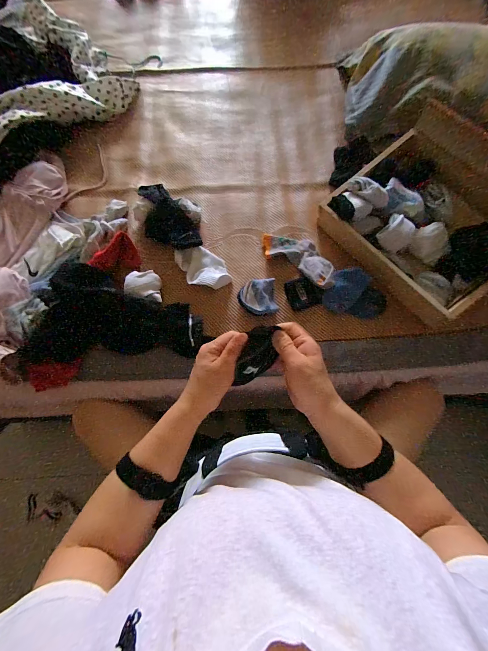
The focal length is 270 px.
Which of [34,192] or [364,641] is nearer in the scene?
[364,641]

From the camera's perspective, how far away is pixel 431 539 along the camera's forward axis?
28.6cm

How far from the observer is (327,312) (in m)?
0.611

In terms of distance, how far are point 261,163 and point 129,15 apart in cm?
89.1

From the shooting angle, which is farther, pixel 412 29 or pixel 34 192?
pixel 412 29

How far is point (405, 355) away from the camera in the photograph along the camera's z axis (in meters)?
0.572

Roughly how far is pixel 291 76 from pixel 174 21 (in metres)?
0.496

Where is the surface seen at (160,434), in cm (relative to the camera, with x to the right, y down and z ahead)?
(-10.1, 13.3, 33.0)

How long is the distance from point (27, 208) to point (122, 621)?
81.1cm

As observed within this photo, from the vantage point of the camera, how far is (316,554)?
8.48 inches

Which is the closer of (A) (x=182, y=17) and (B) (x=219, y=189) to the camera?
(B) (x=219, y=189)

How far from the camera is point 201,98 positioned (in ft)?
2.762

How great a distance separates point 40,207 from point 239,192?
494 millimetres

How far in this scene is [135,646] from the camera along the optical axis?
0.164m

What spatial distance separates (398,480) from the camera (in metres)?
0.321

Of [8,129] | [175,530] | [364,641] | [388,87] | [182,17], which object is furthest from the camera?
[182,17]

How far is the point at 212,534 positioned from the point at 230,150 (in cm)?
87.0

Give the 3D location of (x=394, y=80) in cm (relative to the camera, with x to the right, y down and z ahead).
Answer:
(40.4, -65.5, 72.7)

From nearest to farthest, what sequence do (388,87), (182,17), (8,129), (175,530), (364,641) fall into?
(364,641), (175,530), (8,129), (388,87), (182,17)

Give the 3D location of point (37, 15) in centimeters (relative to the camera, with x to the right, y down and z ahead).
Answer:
(-61.1, -91.9, 80.3)

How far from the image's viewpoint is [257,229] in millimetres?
679

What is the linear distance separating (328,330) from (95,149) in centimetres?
83.3

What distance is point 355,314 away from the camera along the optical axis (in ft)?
1.981
